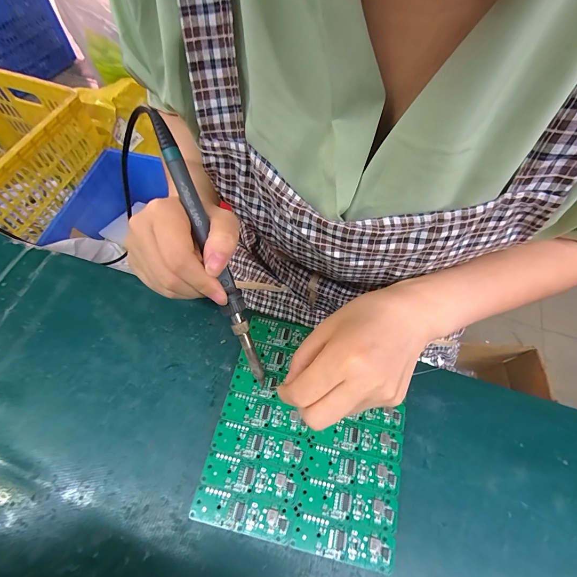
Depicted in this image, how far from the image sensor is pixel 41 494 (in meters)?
0.205

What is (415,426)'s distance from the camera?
0.779 feet

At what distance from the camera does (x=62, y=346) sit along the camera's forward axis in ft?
0.836

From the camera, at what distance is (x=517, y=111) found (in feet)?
0.484

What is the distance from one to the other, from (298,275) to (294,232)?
12.8cm

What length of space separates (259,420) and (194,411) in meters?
0.054

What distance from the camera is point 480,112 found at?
0.147 meters

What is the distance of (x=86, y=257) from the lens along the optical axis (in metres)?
0.829

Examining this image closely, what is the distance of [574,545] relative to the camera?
0.203m

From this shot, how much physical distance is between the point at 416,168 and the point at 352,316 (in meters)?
0.096

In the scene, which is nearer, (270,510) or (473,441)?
(270,510)

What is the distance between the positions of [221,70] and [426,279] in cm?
19.6

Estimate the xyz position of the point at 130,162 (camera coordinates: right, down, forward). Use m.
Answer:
(-0.551, -0.437, 1.098)

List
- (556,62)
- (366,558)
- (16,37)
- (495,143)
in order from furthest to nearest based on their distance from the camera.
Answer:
(16,37) > (366,558) > (495,143) > (556,62)

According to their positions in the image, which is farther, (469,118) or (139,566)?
(139,566)

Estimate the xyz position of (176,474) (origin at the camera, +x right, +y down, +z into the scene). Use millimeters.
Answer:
(-81, 136, 215)

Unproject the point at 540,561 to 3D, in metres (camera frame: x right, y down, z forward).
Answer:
(0.176, 0.191, 0.198)

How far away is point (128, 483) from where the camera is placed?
8.31 inches

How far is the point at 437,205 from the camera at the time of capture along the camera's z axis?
7.19 inches

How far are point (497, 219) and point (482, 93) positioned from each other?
0.263 feet

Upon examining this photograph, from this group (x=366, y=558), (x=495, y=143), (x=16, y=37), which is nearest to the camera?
(x=495, y=143)

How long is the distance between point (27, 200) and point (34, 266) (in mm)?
1008

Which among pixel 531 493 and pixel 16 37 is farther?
pixel 16 37
